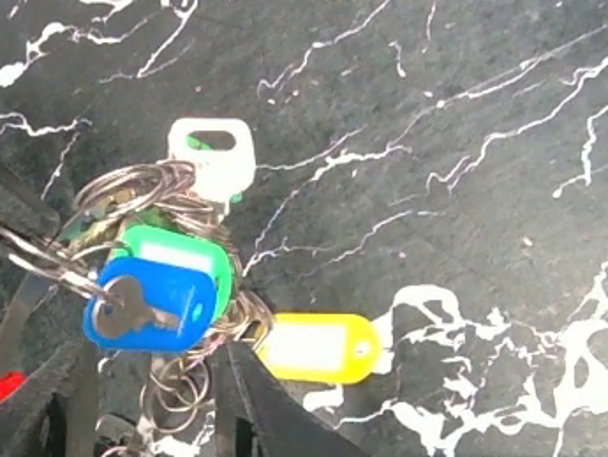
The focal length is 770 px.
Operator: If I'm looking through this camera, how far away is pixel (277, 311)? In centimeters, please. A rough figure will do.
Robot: 27 centimeters
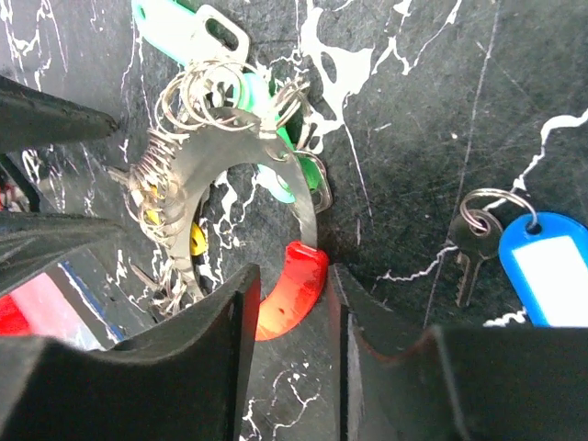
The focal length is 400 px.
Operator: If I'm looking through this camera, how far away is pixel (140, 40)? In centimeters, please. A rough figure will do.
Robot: 18 centimeters
